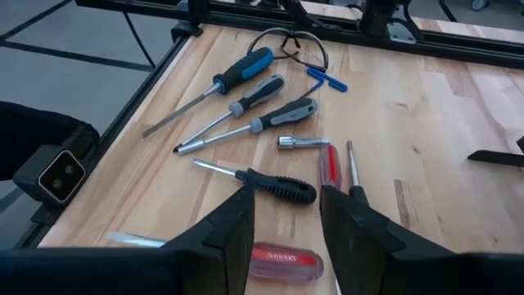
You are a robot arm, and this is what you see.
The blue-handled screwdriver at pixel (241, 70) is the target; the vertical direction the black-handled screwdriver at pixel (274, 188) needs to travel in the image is up.
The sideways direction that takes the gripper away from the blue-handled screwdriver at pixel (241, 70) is right.
